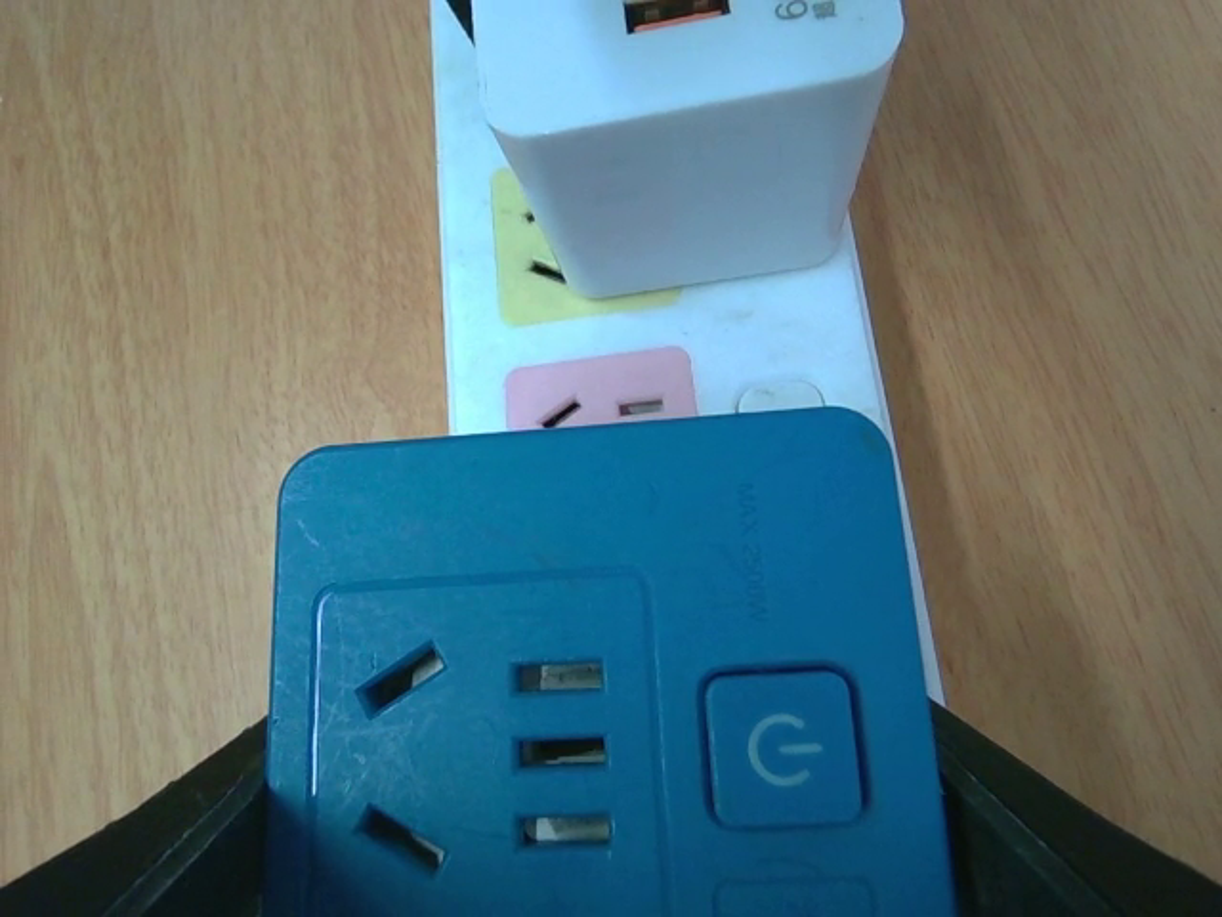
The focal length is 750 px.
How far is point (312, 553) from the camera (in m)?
0.073
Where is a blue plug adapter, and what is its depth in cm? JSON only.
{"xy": [596, 669], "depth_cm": 6.8}
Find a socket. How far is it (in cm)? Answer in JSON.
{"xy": [646, 383], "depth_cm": 13.4}
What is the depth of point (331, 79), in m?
0.195
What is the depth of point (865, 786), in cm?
6.2
